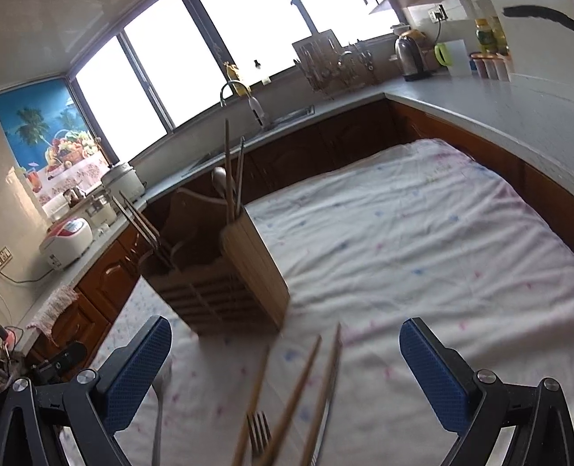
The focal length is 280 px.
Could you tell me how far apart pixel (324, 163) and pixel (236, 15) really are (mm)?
About 1339mm.
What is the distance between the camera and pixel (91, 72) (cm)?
It's about 167.1cm away.
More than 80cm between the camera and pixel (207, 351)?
no
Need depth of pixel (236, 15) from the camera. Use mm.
1488mm from the camera.
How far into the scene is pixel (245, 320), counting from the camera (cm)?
Its depth is about 31.8cm.
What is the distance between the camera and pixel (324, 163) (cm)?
Maybe 131.4cm.
